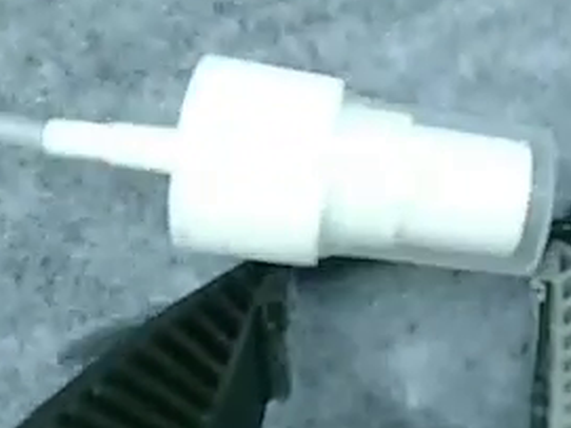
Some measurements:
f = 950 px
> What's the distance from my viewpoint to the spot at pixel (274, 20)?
Maybe 11.3 centimeters.
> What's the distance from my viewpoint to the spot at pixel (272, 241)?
Maybe 11.8 centimeters.
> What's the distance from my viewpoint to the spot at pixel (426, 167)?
Maybe 11.3 centimeters.
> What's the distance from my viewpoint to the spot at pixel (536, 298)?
Maybe 12.2 centimeters.
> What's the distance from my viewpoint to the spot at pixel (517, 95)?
Maybe 11.3 centimeters.
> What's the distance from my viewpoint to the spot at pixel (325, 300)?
Maybe 13.0 centimeters.
